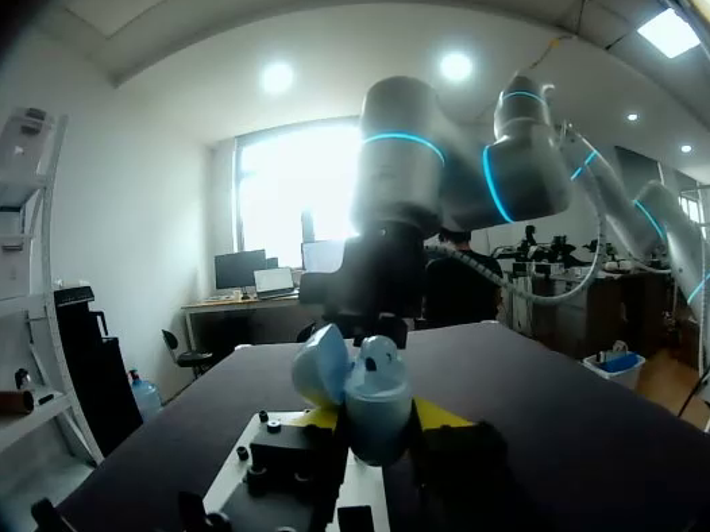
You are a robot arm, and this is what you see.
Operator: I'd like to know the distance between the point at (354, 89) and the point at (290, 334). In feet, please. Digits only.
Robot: 7.7
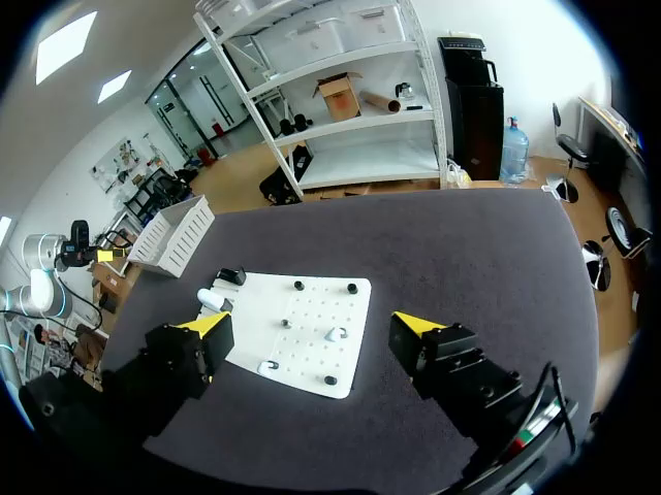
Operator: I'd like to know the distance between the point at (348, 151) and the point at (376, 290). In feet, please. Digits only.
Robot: 5.7
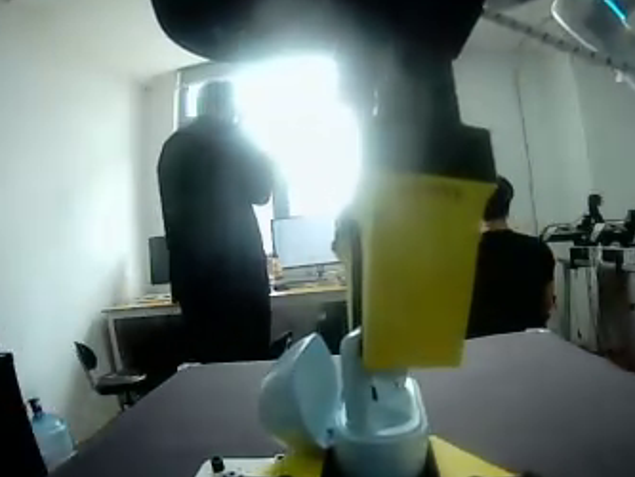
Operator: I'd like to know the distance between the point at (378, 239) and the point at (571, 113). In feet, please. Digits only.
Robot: 10.8
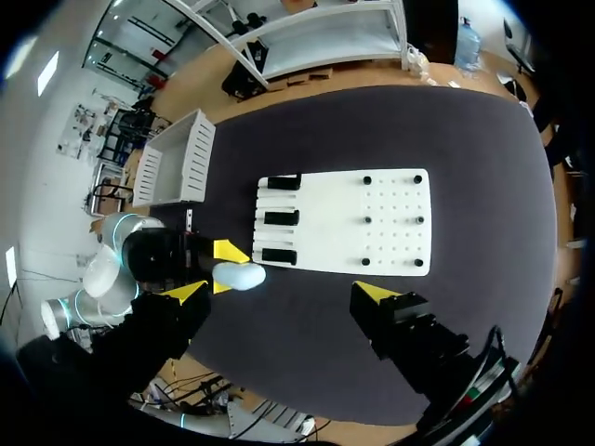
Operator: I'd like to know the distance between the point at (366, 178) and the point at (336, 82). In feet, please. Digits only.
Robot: 4.2
